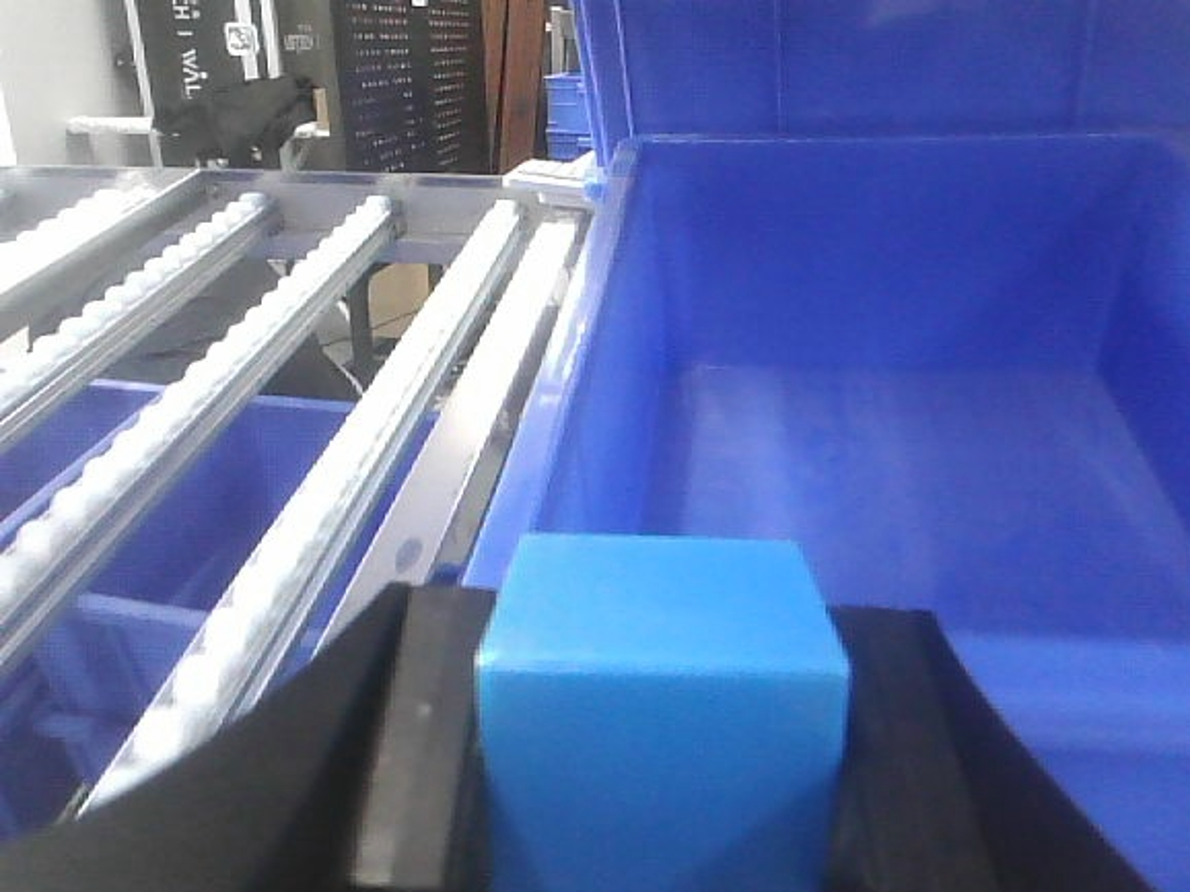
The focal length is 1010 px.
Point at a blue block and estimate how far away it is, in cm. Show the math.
Position in the image: (666, 678)
Endpoints: (486, 757), (838, 757)
Span in pixels = 838 − 486 = 352 px
Physical span ≈ 3.2 cm
Distance = focal length × physical span / span in pixels = 1010 × 3.2 / 352 = 9.2 cm
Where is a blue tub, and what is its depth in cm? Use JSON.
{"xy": [1003, 371], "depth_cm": 70.9}
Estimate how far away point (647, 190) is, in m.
0.667
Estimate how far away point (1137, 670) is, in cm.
27.3
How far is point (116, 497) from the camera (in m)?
0.664
